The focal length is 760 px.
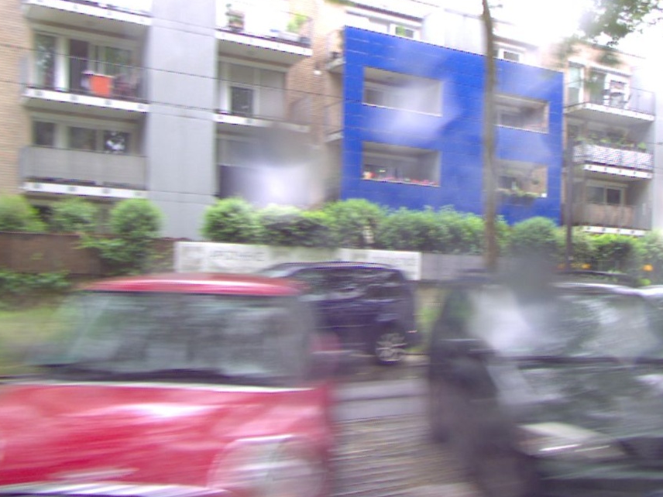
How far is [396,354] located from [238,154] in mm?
17647

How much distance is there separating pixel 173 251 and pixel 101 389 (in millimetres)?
19562

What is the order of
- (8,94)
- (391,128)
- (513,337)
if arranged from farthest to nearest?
(391,128) > (8,94) > (513,337)

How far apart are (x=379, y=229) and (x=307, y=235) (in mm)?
3393

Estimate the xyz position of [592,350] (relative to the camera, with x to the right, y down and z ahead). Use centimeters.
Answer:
(204, 77, 587)

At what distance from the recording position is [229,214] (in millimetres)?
23460

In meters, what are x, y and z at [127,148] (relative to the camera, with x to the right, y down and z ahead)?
(-7.06, -3.31, 26.91)

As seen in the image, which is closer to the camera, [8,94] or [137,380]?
[137,380]

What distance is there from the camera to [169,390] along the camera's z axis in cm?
342

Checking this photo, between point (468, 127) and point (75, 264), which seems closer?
point (75, 264)

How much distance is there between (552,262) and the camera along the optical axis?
30.7m

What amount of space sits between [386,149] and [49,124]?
43.5 feet

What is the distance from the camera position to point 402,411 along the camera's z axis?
25.6ft

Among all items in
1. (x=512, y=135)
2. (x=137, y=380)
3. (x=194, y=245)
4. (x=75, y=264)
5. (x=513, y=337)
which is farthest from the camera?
(x=512, y=135)

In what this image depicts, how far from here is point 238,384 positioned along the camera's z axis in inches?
139

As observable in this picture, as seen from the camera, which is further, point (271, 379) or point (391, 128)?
point (391, 128)

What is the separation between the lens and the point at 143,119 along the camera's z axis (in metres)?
26.9

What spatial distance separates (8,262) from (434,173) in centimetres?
1717

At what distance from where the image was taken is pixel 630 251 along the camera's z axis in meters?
31.9

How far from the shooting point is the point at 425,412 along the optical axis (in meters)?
6.79

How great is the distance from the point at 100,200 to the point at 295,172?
6.87 metres

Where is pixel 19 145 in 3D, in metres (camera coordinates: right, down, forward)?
(-9.52, -2.99, 23.83)

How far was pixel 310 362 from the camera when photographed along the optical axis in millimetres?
4182
